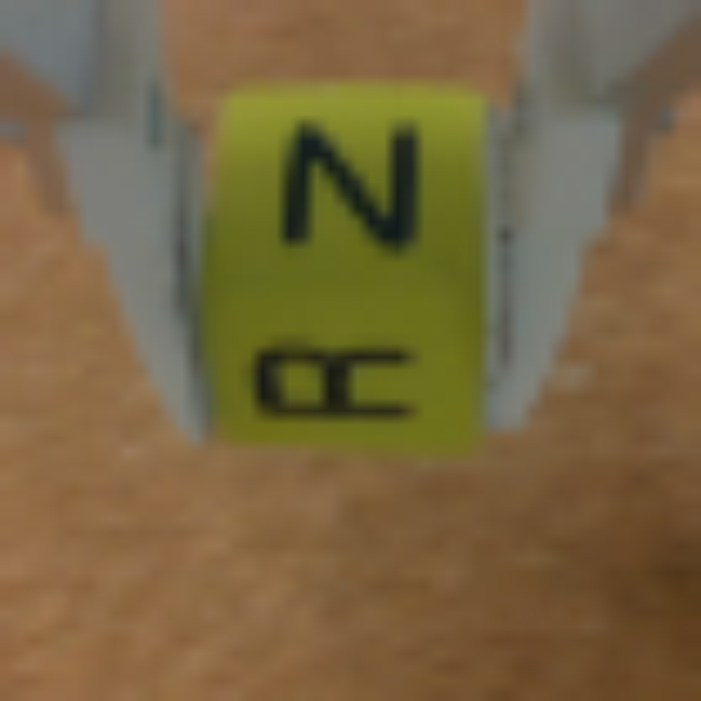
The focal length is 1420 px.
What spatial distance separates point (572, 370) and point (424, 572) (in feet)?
0.192

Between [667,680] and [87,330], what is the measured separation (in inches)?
6.25

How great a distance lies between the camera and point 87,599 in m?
0.313

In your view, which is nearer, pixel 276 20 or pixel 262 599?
pixel 262 599

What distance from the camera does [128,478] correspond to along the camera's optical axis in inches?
12.84

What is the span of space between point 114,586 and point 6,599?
0.024 metres

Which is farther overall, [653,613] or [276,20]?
[276,20]

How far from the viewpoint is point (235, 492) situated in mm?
321

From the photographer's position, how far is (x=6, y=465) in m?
0.333

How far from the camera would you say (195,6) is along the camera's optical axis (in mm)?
385

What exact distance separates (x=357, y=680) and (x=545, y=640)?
1.58 inches

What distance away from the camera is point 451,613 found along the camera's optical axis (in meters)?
0.301

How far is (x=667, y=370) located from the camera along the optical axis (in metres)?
0.320

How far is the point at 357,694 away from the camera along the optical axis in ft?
0.967

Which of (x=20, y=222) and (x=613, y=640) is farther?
(x=20, y=222)

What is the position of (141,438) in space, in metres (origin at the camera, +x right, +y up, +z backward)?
(-0.048, -0.020, -0.331)

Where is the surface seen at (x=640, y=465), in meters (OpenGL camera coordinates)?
(0.064, -0.025, -0.310)

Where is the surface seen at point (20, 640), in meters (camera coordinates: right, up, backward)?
(-0.071, -0.063, -0.310)

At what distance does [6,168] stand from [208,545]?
12.5 cm

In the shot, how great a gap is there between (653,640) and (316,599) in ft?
0.235

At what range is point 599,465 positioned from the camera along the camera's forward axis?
0.311 metres
